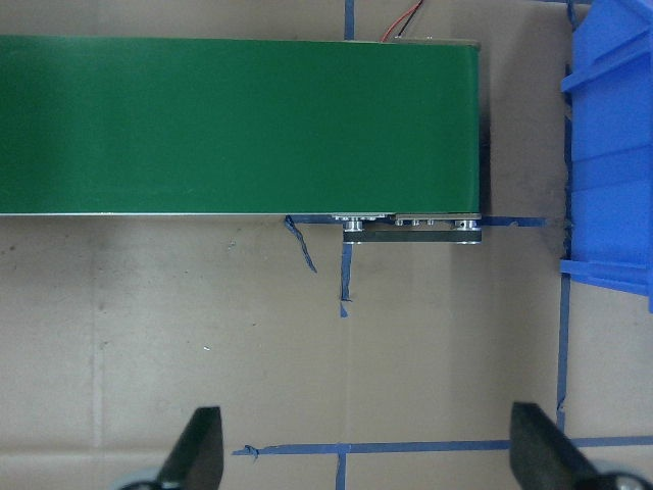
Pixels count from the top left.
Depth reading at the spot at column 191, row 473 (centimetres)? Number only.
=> 11.5
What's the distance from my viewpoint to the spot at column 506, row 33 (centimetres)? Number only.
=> 49.7
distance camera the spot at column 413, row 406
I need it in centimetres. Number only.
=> 49.9
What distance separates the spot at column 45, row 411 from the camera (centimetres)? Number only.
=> 46.8
